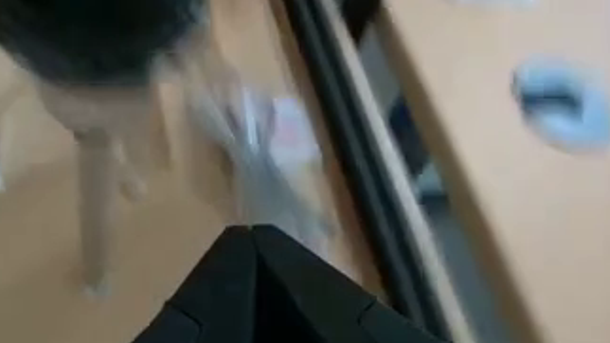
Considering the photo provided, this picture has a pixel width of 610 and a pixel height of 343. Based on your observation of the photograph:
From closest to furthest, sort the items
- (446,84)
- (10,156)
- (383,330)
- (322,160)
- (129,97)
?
1. (383,330)
2. (129,97)
3. (10,156)
4. (322,160)
5. (446,84)

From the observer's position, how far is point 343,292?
0.080 metres

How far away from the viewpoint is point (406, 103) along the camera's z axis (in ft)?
1.467

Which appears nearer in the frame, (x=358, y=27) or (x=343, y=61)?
(x=343, y=61)

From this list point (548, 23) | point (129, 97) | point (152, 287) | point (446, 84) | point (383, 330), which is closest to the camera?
point (383, 330)

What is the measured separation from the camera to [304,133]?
39.0 centimetres

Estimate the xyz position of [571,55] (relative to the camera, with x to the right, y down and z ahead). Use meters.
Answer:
(0.201, -0.089, 0.504)

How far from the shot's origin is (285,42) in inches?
17.07

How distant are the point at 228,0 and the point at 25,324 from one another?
0.273 meters

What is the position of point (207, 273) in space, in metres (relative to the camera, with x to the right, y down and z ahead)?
(-0.013, 0.014, 0.083)

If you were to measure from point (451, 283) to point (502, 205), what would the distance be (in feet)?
0.236

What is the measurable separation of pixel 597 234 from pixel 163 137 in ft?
0.894

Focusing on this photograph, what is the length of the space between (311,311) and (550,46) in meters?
0.482

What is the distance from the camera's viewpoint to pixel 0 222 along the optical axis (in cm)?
29.3

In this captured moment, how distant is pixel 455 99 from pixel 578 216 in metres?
0.105

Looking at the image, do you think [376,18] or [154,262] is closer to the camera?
[154,262]

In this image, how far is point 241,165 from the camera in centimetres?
35.8

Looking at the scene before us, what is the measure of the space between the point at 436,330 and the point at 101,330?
170 mm

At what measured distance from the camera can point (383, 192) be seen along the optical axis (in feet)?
1.215

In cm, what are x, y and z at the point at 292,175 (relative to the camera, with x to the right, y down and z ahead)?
(-0.9, 0.2, 37.0)

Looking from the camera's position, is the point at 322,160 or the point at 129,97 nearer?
the point at 129,97

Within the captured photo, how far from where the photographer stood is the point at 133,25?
0.421 ft

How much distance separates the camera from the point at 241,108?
1.264 ft
